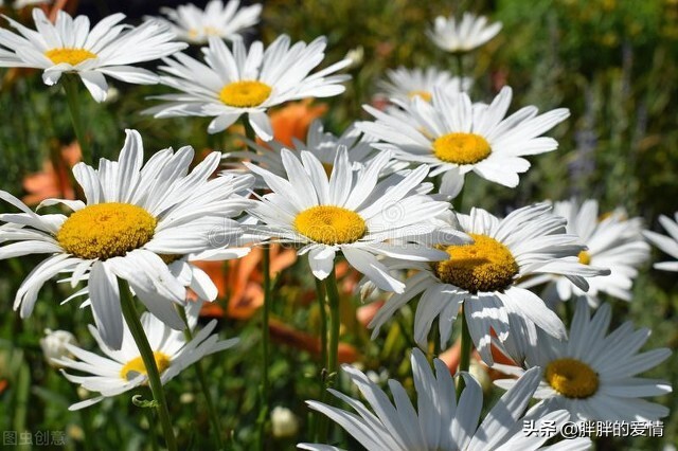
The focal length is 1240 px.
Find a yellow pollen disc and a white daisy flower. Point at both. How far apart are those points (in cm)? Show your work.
Yellow pollen disc: at (106, 230), depth ~ 32.7 cm
White daisy flower: at (492, 277), depth ~ 35.7 cm
Difference in the image plane ~ 10.7 cm
Depth difference = 35.7 - 32.7 = 3.0 cm
Total distance = sqrt(difference in the image plane**2 + depth difference**2) = sqrt(10.7**2 + 3.0**2) = 11.1 cm
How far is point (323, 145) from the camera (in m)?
0.43
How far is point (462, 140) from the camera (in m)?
0.42
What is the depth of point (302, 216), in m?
0.36
